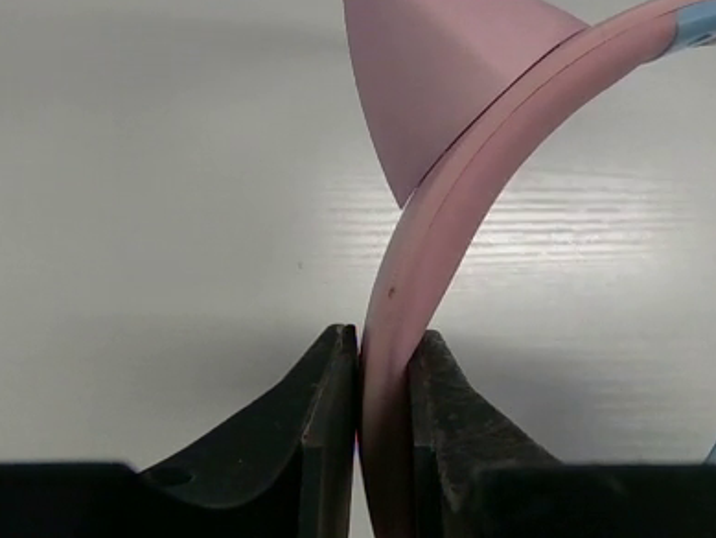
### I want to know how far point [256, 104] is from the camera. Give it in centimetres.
~30.5 cm

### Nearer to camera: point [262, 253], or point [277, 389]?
Point [277, 389]

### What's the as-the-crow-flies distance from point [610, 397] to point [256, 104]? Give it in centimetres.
~19.1 cm

